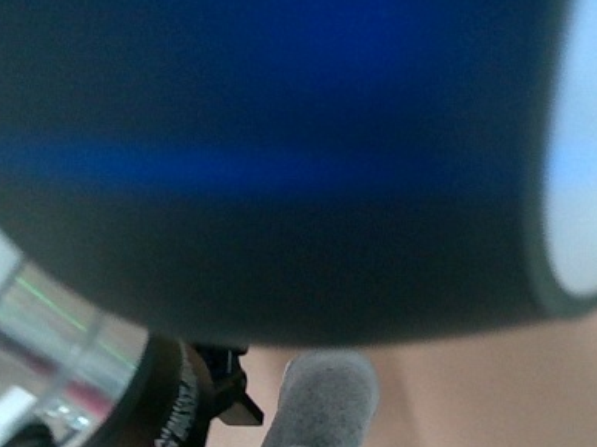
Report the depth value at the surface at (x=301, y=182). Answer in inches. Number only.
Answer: 5.0
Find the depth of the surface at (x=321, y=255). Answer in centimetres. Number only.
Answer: 13.9
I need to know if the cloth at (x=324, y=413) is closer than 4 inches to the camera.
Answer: no
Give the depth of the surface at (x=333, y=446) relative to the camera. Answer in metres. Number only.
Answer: 0.158
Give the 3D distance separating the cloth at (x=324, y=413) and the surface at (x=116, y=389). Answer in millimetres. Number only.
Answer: 57
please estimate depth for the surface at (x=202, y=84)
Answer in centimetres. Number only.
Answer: 11.8
